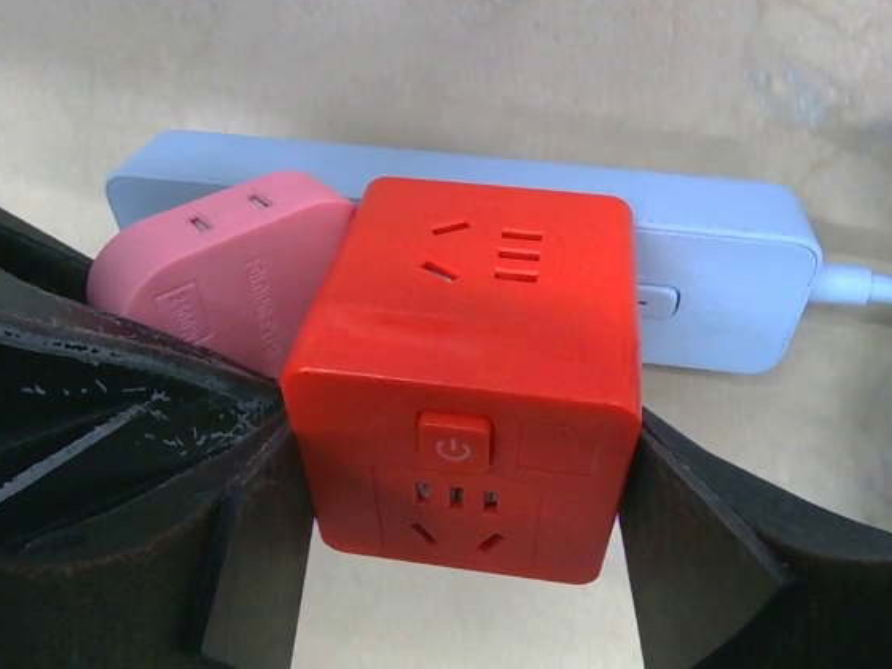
> Split the photo with one vertical cut so the red cube socket at column 461, row 381 and the pink adapter at column 207, row 271 land in different parts: is the red cube socket at column 461, row 381 in the right or left part?
right
> Suppose the pink adapter at column 207, row 271 stays put and the red cube socket at column 461, row 381 is blown toward it. Would the red cube socket at column 461, row 381 drift to the right in the photo?
no
